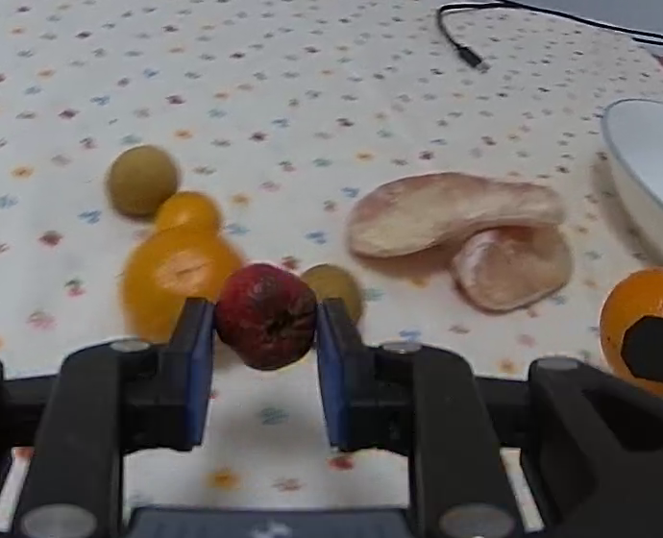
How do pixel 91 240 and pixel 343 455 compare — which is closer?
pixel 343 455

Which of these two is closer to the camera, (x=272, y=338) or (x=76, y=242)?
(x=272, y=338)

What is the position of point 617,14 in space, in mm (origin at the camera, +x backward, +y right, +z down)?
(-1279, 578, -481)

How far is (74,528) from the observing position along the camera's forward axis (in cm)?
6.3

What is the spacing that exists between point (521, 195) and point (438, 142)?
0.345ft

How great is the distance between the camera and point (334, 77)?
0.41 m

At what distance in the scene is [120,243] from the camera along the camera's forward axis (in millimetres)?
252

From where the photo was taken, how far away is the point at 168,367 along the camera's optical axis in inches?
4.43

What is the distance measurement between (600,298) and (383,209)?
0.11 metres

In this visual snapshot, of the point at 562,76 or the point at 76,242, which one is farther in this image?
the point at 562,76

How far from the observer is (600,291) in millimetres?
318

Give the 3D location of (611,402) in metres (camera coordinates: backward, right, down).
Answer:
(-0.093, 0.039, 0.019)

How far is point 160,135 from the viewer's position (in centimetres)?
31.2

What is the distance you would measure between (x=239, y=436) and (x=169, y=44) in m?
0.26

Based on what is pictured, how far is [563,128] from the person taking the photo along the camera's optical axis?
45.4 cm

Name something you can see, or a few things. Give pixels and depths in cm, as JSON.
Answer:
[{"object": "smaller kumquat", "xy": [188, 214], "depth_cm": 24.5}, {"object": "brown round fruit", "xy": [142, 181], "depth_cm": 25.6}, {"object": "small red fruit", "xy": [266, 317], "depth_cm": 15.3}]

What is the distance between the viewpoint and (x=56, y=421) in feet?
0.27

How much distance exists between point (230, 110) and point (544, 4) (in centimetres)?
132.5
